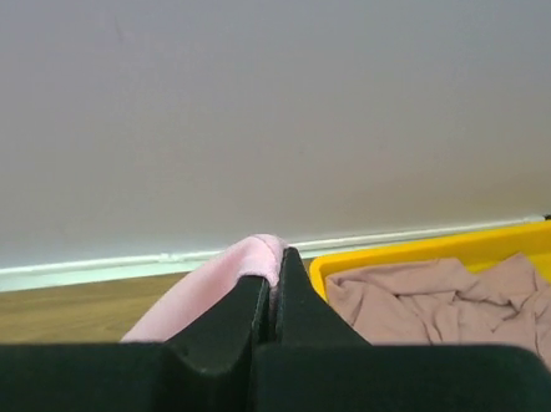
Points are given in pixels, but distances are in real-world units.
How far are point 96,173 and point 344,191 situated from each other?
0.28 metres

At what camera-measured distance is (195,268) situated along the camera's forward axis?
63.5cm

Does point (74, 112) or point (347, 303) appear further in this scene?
point (347, 303)

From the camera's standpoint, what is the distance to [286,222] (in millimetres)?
620

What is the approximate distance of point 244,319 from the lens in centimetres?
9.2

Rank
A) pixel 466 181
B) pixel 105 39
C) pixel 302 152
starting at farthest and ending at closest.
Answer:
pixel 466 181 → pixel 302 152 → pixel 105 39

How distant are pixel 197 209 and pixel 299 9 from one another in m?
0.28

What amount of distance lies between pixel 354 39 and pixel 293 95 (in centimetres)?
7.8

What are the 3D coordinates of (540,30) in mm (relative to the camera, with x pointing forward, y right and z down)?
(424, 239, -159)

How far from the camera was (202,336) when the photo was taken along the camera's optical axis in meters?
0.08

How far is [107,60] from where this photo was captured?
1.349ft

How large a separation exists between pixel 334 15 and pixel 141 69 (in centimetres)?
17.0

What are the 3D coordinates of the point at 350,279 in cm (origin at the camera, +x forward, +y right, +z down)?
(57.1, 8.8, 8.6)

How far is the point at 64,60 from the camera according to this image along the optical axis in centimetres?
40.8

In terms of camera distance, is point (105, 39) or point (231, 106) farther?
point (231, 106)

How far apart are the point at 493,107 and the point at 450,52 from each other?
0.10m

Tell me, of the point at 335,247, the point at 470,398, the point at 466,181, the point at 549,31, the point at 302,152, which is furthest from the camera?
the point at 335,247

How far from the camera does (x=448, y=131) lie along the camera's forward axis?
516mm

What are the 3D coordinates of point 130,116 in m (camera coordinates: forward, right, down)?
(0.461, -0.135, -0.084)

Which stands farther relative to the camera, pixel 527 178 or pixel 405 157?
pixel 527 178

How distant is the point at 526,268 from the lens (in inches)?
23.76

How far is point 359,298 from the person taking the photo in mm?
561

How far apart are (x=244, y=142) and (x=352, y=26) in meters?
0.16
